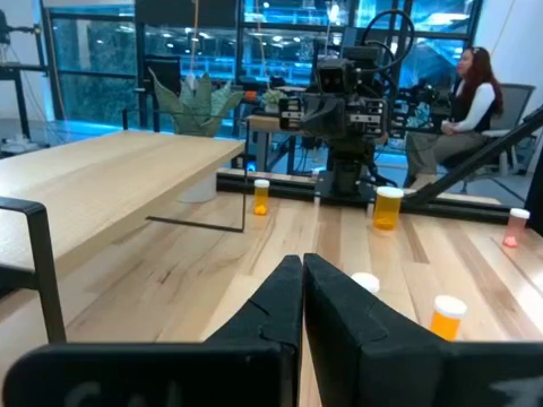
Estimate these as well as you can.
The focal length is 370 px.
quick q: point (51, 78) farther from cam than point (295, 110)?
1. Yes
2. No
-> 1.
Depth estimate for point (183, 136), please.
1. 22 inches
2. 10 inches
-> 1.
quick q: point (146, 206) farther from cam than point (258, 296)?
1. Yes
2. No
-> 1.
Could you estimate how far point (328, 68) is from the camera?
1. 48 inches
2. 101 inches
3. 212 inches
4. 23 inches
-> 4.
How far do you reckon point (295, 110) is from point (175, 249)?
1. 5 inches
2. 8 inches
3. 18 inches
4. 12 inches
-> 4.
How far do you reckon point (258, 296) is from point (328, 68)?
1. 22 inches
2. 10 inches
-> 1.
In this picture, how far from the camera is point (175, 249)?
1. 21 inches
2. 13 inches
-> 1.
